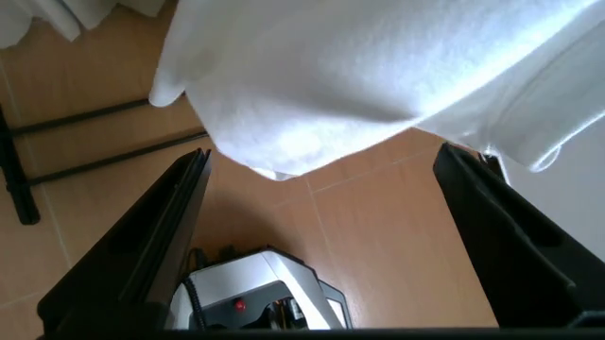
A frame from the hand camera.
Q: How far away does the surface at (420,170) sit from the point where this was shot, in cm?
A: Around 135.1 cm.
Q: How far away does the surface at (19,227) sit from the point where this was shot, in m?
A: About 0.952 m.
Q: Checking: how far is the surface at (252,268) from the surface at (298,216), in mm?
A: Looks like 351 mm.
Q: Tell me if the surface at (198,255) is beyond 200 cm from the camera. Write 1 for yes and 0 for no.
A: 0
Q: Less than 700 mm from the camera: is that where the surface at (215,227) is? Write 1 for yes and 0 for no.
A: 0
